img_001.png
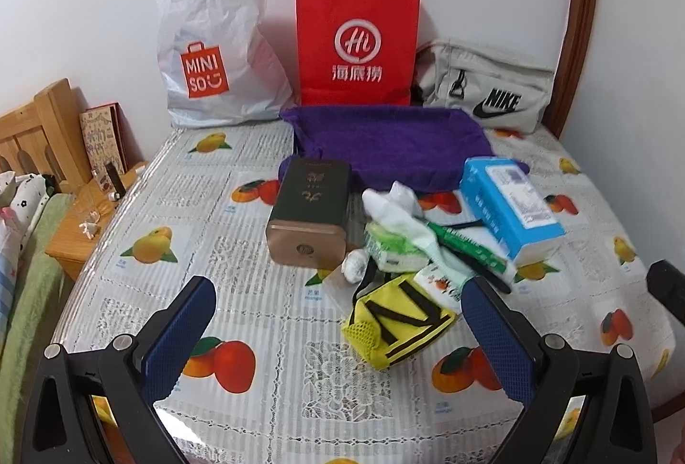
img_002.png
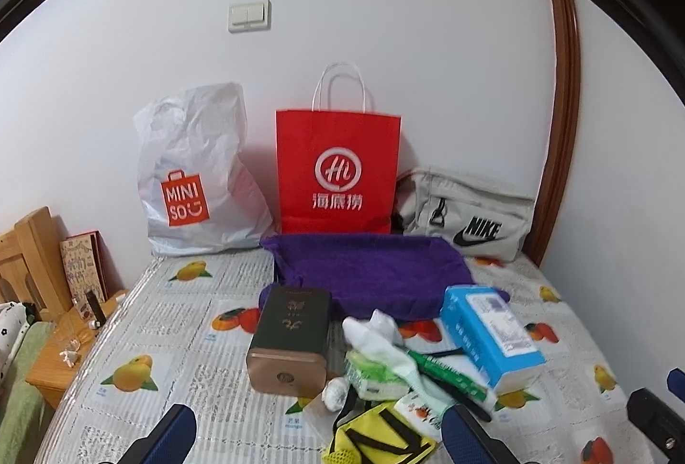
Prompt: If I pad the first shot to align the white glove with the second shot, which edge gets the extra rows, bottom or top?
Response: top

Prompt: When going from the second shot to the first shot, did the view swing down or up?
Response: down

